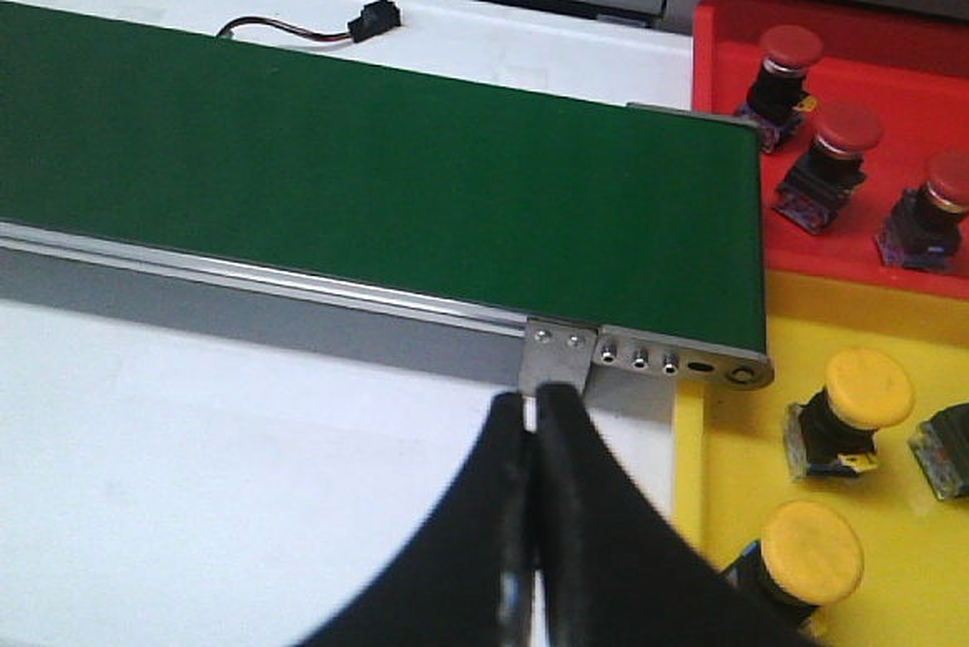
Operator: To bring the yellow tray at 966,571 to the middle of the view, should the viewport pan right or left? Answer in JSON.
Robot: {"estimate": "right"}
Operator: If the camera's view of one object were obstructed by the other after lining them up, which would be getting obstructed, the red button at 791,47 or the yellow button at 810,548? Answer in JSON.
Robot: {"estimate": "the red button"}
